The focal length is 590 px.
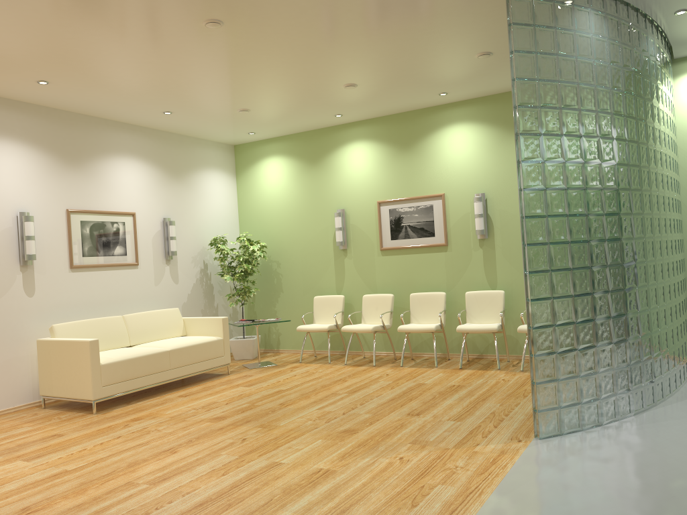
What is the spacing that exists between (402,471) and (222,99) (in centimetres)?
487

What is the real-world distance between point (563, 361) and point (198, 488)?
2694mm

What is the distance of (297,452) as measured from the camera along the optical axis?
14.2ft

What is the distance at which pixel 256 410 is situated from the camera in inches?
223

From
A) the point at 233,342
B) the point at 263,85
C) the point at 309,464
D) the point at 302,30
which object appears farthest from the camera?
the point at 233,342

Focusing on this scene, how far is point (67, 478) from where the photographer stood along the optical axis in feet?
13.4

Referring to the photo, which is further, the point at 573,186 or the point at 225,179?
the point at 225,179

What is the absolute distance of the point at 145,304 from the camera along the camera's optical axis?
7.89 m

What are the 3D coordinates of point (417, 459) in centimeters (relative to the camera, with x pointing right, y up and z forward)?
(50, -136, 401)

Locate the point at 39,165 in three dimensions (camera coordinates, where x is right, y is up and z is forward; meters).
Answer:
(-3.42, 1.04, 6.70)

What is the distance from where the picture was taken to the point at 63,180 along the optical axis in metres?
6.94

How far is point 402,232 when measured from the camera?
26.9 ft

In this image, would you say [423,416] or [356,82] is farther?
[356,82]

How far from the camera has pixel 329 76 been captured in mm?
6378

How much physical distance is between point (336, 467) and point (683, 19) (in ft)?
16.2

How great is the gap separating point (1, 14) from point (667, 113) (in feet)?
18.9

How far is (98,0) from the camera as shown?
14.0 feet

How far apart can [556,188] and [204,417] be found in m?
3.67

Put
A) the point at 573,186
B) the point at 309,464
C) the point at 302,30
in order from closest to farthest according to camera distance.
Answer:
the point at 309,464
the point at 573,186
the point at 302,30

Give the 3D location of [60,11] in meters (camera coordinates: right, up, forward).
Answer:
(-2.10, 1.83, 4.41)

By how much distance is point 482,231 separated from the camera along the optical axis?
751cm

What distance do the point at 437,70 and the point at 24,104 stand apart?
14.9 ft

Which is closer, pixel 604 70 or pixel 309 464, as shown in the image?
pixel 309 464
